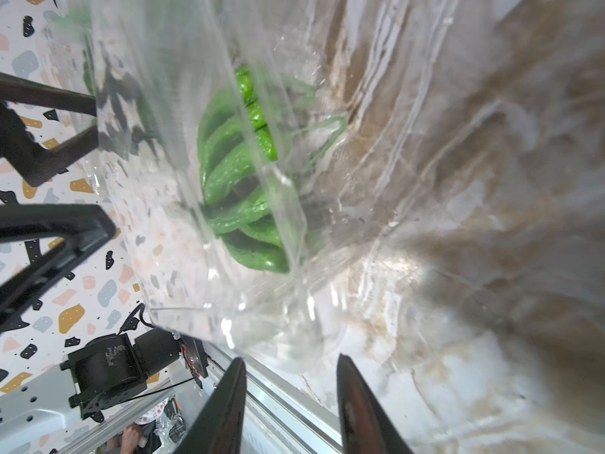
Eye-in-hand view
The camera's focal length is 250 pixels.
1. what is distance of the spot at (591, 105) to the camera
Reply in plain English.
It's roughly 65 millimeters from the lens.
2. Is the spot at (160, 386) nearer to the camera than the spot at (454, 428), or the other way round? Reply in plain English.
The spot at (454, 428), I think.
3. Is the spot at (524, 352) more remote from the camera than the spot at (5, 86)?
no
